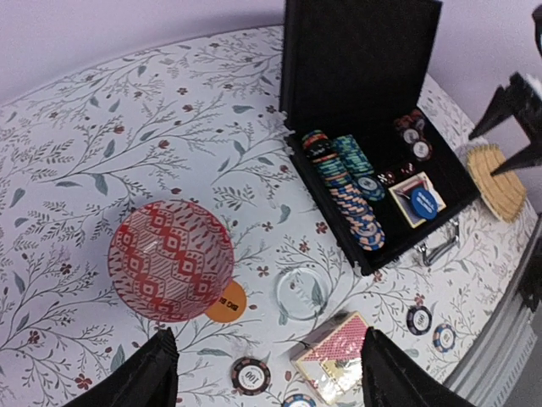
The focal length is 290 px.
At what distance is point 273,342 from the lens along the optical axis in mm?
280

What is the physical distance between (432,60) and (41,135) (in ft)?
2.905

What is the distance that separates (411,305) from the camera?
0.329 m

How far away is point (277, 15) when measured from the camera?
0.569 m

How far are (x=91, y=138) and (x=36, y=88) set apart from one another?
193mm

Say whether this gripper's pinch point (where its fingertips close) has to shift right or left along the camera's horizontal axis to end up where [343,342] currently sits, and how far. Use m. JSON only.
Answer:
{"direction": "right", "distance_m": 0.079}

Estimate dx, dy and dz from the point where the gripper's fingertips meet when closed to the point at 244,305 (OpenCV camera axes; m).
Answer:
(-0.026, 0.060, 0.196)

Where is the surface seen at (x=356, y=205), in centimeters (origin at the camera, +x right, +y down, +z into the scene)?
(10.5, 0.7, 33.6)

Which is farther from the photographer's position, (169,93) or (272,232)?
(169,93)

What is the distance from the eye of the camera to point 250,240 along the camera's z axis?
0.329m

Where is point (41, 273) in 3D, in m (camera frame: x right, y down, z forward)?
(-0.261, 0.085, 0.253)

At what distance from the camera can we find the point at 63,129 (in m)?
0.343

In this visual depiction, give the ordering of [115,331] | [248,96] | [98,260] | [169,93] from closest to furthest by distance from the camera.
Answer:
[115,331] < [98,260] < [169,93] < [248,96]

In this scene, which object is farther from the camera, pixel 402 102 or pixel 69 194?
pixel 402 102

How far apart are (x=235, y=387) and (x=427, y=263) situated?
0.958 ft

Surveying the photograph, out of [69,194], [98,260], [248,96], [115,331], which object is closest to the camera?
[115,331]

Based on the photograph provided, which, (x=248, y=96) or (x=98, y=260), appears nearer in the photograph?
(x=98, y=260)

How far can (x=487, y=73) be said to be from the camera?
519 millimetres

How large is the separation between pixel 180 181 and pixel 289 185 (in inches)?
5.44

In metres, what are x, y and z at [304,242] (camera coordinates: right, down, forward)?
(0.043, 0.052, 0.341)

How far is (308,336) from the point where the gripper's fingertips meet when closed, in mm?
224

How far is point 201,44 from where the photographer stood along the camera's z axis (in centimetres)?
48.3

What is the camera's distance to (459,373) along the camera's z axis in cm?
29.2

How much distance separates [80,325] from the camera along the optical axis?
0.794 ft

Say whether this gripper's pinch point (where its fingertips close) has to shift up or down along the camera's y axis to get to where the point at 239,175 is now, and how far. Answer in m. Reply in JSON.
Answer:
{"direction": "up", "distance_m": 0.082}

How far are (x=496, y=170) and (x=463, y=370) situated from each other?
276mm

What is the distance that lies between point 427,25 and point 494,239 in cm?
39.4
